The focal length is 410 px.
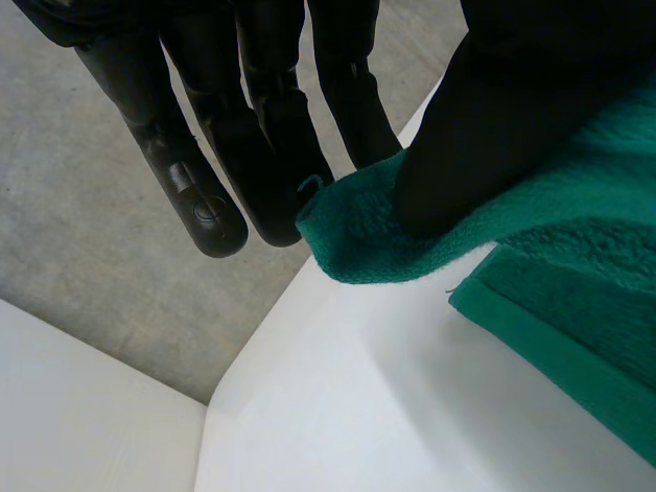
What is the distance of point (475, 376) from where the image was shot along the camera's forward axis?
0.594 feet

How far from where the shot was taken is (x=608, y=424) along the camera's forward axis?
4.93 inches

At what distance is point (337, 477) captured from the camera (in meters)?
0.221

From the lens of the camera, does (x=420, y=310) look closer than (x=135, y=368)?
Yes

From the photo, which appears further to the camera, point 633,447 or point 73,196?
point 73,196

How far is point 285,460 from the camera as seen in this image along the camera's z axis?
28.2 centimetres

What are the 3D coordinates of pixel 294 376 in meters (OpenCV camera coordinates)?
(-0.029, 0.113, 0.353)

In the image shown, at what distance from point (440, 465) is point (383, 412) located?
0.055 m

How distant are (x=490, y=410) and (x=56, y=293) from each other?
539 millimetres

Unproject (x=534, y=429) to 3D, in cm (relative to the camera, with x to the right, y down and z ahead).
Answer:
(7.4, 6.6, 14.4)

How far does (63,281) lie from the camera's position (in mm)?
514

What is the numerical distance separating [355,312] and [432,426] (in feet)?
0.476

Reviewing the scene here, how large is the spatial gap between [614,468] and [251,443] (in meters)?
0.295

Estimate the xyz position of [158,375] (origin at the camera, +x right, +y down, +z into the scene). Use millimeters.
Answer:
(-234, 179, 561)

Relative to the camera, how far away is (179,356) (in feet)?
1.843

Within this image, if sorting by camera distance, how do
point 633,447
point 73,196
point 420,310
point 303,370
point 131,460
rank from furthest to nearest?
point 73,196, point 131,460, point 303,370, point 420,310, point 633,447

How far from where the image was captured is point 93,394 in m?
0.458

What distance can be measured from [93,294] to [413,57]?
1.692ft

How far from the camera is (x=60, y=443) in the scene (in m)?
0.378

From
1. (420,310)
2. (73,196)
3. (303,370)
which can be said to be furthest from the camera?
(73,196)

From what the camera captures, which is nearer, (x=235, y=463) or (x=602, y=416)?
(x=602, y=416)

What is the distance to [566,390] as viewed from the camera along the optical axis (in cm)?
14.1

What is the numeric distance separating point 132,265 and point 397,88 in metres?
0.416
